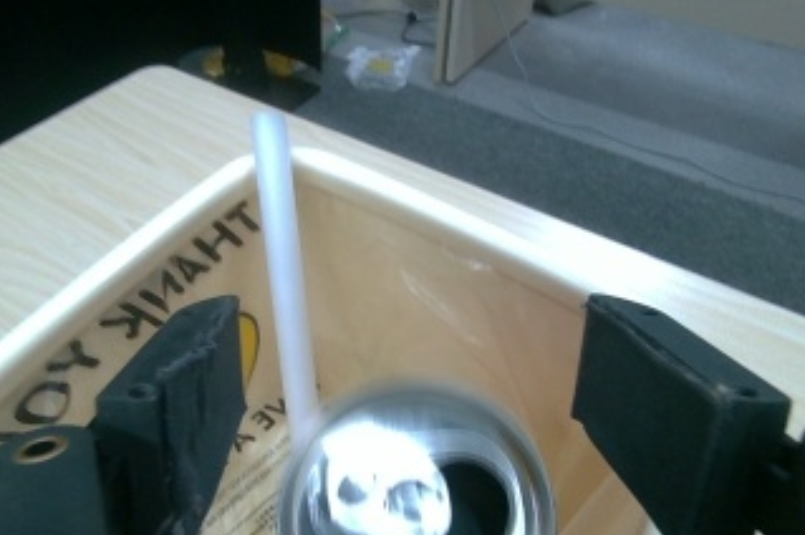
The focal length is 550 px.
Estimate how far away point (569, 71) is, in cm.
171.2
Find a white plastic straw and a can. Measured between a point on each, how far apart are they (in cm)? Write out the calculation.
White plastic straw: at (268, 122), depth ≈ 16.2 cm
Can: at (417, 498), depth ≈ 10.9 cm
Offset in the image plane ≈ 9.9 cm
Depth offset = 16.2 - 10.9 = 5.3 cm
Total distance = sqrt(offset in the image plane^2 + depth offset^2) = sqrt(9.9^2 + 5.3^2) = 11.2 cm
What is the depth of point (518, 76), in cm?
169.4
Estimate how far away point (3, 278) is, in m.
0.355
